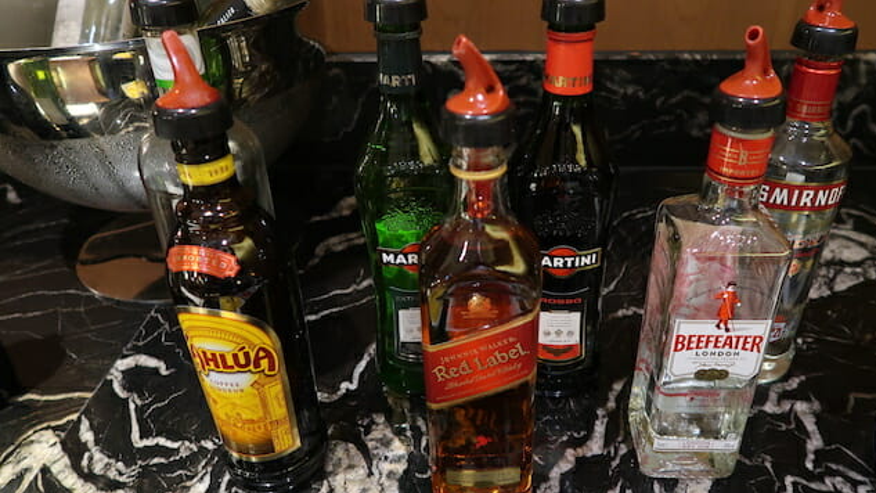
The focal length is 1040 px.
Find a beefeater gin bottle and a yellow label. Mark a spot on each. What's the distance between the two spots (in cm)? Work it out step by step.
Beefeater gin bottle: at (712, 288), depth: about 68.2 cm
Yellow label: at (242, 381), depth: about 67.1 cm
Offset in the image plane: about 31.1 cm
Depth offset = 68.2 - 67.1 = 1.1 cm
Distance = sqrt(offset in the image plane^2 + depth offset^2) = sqrt(31.1^2 + 1.1^2) = 31.1 cm
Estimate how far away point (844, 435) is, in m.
0.770
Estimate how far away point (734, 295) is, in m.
0.678
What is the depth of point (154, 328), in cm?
88.1
